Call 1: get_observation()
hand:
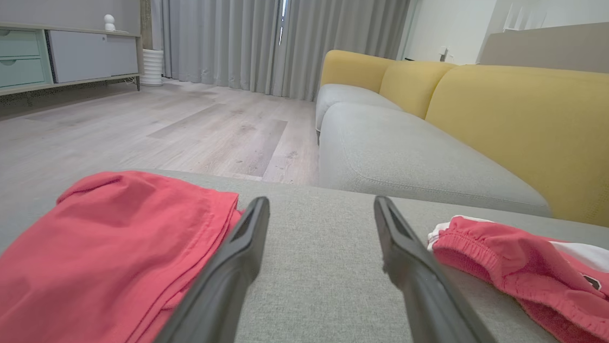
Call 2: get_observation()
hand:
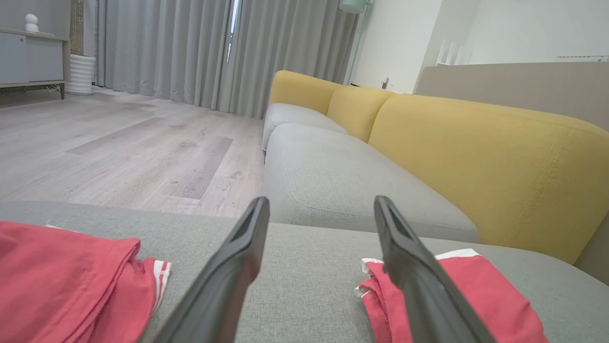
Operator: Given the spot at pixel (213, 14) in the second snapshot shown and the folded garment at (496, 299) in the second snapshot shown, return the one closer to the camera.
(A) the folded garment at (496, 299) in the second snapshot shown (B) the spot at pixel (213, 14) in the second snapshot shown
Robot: A
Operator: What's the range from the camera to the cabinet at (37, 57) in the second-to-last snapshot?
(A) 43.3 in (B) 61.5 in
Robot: B
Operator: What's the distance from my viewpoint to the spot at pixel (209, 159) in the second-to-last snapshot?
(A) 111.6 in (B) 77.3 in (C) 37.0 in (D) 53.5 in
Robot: D
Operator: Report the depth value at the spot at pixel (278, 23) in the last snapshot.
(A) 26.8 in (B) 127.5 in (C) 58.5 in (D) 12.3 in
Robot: B
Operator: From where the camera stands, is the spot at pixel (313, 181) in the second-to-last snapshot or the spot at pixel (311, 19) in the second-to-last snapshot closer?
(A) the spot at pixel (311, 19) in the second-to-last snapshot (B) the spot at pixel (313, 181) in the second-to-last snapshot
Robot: B
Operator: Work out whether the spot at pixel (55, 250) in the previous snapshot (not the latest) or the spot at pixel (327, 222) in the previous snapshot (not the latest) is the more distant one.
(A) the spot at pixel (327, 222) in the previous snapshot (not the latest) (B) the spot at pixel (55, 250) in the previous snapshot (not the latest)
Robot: A
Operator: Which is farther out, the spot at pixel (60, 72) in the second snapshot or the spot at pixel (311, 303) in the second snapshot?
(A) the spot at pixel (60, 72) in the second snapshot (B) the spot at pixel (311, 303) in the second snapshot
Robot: A
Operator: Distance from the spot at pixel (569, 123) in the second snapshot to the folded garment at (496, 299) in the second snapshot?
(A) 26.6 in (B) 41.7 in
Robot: A
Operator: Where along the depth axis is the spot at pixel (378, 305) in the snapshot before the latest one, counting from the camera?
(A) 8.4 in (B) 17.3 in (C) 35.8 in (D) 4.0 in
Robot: A
